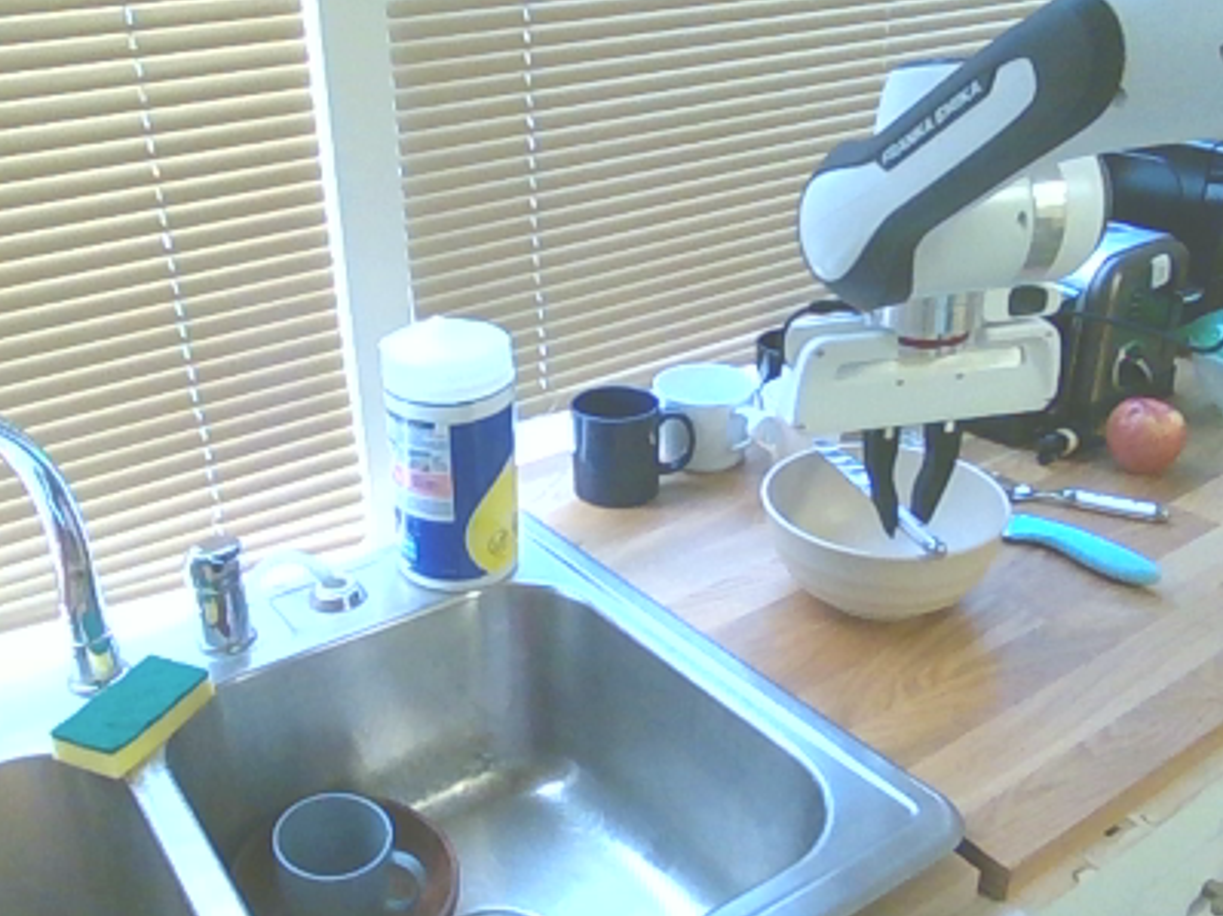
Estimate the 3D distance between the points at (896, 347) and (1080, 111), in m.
0.317
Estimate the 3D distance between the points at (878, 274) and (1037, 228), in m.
0.097
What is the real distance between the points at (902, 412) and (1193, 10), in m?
0.400
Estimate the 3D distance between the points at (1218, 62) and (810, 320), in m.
0.361
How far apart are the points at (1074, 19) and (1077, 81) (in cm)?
2.7
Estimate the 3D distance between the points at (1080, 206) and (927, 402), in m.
0.205
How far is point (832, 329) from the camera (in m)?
0.840
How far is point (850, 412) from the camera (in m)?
0.854
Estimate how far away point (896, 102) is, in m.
0.771
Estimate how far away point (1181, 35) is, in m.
0.500
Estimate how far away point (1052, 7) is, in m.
0.538
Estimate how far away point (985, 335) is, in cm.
83.3
